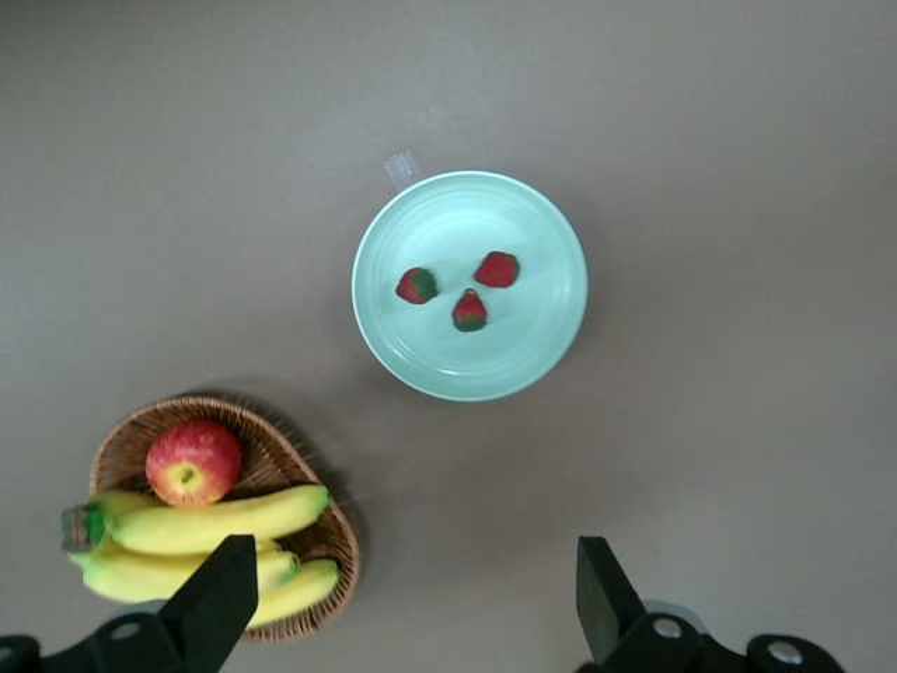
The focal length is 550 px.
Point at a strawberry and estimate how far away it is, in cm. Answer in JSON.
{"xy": [468, 314], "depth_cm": 45.9}
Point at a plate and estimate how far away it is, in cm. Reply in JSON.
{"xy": [453, 218], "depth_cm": 46.3}
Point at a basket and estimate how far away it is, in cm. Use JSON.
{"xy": [275, 466], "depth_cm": 51.5}
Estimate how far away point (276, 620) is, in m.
0.550
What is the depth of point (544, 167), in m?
0.458
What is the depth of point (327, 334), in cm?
49.5
